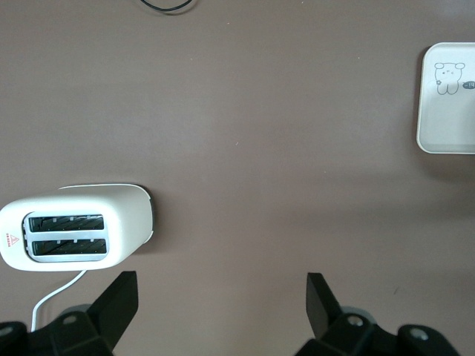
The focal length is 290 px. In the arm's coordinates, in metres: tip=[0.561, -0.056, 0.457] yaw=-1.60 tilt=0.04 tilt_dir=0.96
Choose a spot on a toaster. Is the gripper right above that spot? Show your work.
Toaster: pixel (75, 237)
Going straight down, the gripper lands at: (241, 195)
Gap right in the image: about -0.290 m
Gap up in the image: about -0.054 m
Image right, in the arm's axes = (cos(yaw), sin(yaw)) = (cos(-1.60), sin(-1.60)) = (-0.029, -1.000)
Image up, in the arm's axes = (-sin(yaw), cos(yaw)) = (1.000, -0.029)
Move = gap right * image right + gap up * image up = -0.290 * (-0.029, -1.000) + (-0.054) * (1.000, -0.029) = (-0.046, 0.292) m
Goal = tip + move = (0.561, -0.056) + (-0.046, 0.292) = (0.515, 0.236) m
Length of the move = sqrt((-0.046)^2 + 0.292^2) = 0.296 m
Lined up (within 0.02 m)? 0.296 >= 0.02, so no
